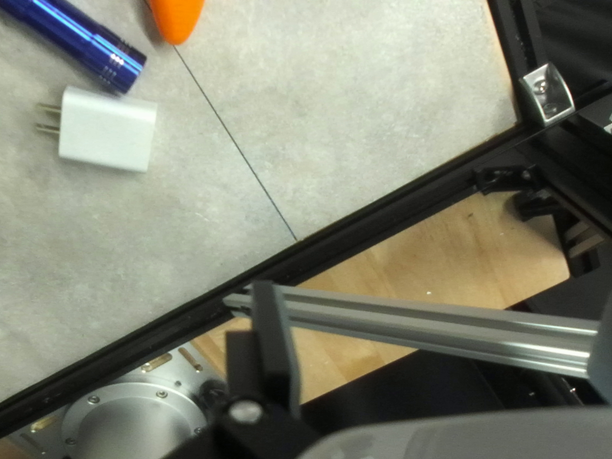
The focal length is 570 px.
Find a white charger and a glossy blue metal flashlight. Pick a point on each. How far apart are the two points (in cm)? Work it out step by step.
White charger: pixel (107, 125), depth ≈ 32.3 cm
Glossy blue metal flashlight: pixel (121, 69), depth ≈ 31.1 cm
Offset in the image plane ≈ 2.9 cm
Depth offset = 32.3 - 31.1 = 1.2 cm
Straight-line distance = sqrt(offset in the image plane^2 + depth offset^2) = sqrt(2.9^2 + 1.2^2) = 3.1 cm
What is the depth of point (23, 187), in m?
0.367
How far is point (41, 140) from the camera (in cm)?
35.1
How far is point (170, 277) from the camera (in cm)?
41.5
